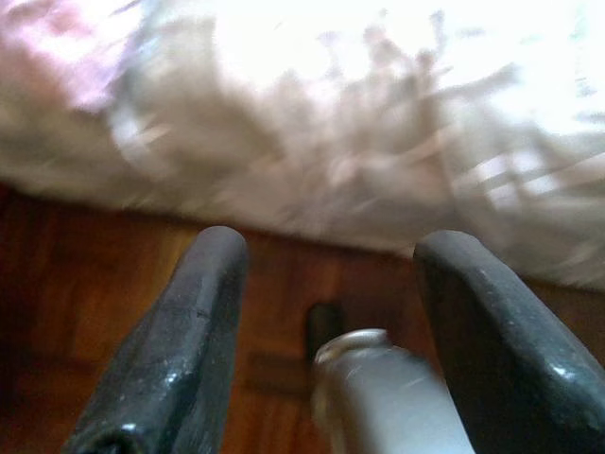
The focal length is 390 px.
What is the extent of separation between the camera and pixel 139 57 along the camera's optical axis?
0.929ft

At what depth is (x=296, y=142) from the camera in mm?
285

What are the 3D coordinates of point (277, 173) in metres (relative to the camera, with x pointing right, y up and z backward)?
(-0.018, 0.041, -0.297)

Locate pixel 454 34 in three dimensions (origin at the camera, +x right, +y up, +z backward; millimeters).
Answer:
(111, 138, -272)

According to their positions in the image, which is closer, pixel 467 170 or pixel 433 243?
pixel 433 243

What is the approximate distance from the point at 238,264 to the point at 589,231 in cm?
30.9

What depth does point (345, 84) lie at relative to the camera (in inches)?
10.81

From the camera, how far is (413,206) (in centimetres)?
29.2

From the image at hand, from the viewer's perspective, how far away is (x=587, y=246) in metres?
0.303

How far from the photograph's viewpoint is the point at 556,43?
271 millimetres

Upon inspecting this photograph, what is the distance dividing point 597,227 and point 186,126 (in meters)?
0.322

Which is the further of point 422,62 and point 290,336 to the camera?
point 290,336

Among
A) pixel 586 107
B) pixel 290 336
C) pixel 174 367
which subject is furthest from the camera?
pixel 290 336

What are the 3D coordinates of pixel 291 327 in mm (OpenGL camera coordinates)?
(-16, -180, -678)

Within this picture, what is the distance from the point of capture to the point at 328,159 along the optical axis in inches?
11.27

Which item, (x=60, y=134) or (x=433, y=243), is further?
(x=60, y=134)

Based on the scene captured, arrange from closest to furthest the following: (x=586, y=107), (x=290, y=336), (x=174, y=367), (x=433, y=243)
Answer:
(x=174, y=367)
(x=433, y=243)
(x=586, y=107)
(x=290, y=336)

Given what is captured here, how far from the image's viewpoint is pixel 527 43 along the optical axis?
27.2cm

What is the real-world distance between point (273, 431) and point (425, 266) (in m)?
0.667

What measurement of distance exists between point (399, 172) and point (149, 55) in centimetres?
20.5

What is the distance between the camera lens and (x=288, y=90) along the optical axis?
0.909 feet

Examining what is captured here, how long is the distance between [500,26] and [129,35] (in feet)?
0.892

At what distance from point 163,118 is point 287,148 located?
9.8cm
